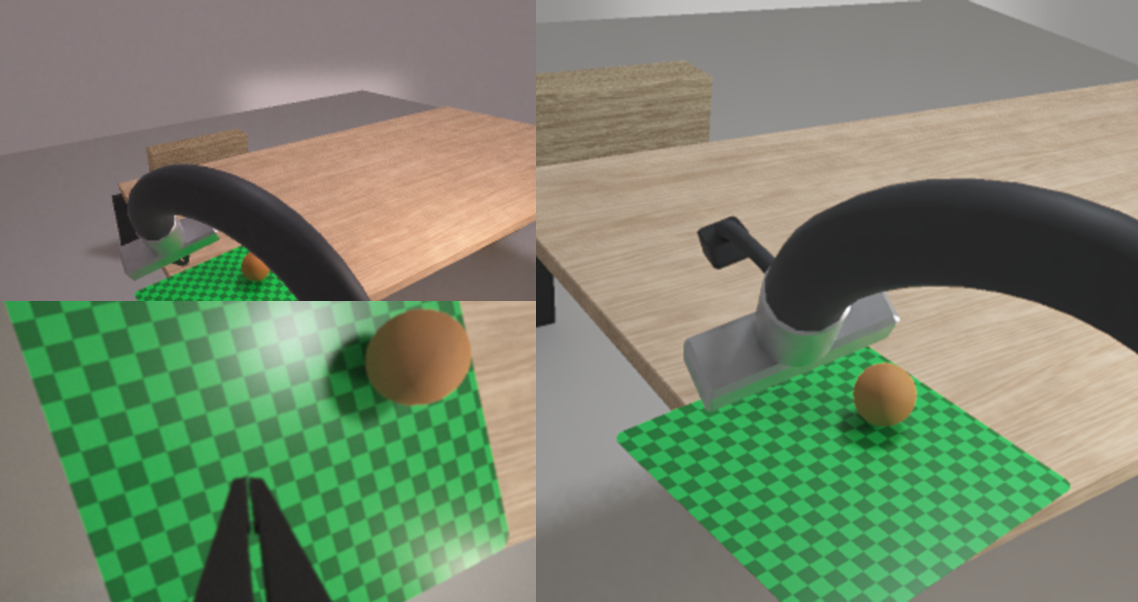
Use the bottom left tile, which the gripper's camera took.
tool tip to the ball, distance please approx 0.167 m
